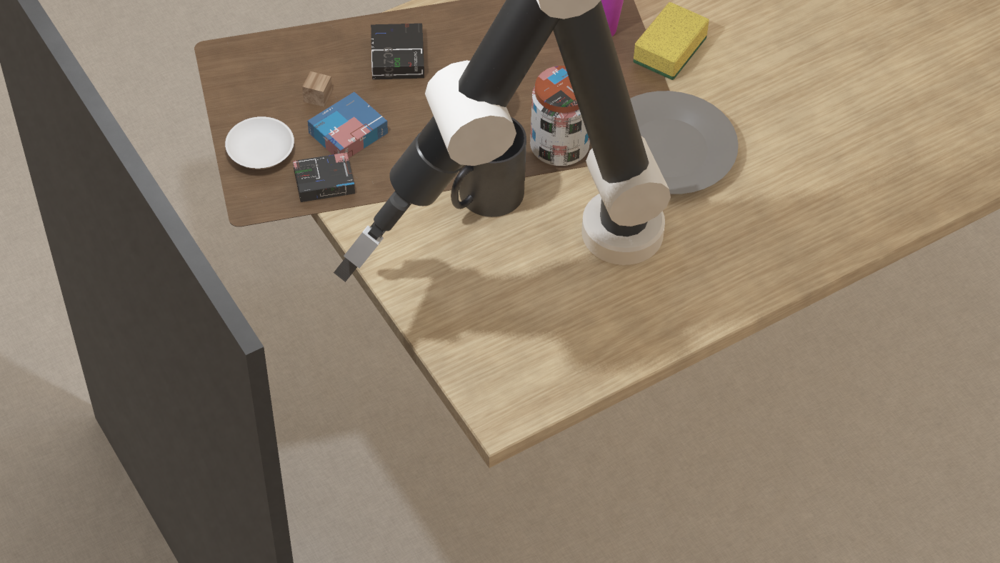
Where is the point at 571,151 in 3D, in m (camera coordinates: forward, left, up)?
(2.652, -0.097, 0.176)

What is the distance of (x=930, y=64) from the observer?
2.809 meters

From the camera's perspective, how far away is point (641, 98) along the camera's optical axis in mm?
2737

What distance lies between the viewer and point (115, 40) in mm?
3722

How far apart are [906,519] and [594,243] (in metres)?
0.866

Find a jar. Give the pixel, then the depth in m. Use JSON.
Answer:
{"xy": [556, 120], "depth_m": 2.601}

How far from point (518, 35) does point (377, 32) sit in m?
0.637

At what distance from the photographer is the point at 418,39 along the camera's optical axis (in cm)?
278.4

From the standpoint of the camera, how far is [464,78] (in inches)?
88.28

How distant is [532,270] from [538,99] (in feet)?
0.747

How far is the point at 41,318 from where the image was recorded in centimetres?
332.5

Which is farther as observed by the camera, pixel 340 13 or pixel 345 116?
pixel 340 13

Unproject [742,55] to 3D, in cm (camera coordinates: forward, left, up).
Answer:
(281.5, -34.7, 32.4)

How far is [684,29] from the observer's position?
2788 mm

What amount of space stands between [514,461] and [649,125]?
698mm

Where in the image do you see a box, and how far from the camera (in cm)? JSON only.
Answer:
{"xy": [397, 51], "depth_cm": 276.9}

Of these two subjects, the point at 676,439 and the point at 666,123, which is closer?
the point at 666,123

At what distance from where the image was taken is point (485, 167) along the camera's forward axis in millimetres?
2545
